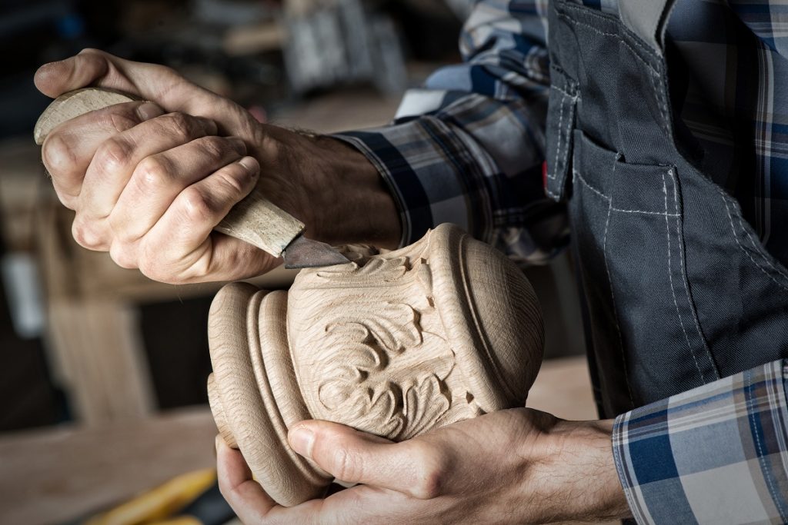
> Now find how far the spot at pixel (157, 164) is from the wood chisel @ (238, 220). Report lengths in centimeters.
Just about 4.4 centimeters.
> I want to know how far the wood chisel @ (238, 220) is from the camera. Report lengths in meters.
I'd estimate 0.527 meters.
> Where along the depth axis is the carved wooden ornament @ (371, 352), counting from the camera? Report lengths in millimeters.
Somewhere near 533 millimeters.
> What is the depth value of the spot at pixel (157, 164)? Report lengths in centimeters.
I'd estimate 51.2 centimeters.
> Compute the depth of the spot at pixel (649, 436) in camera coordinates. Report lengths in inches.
20.3 inches or so.
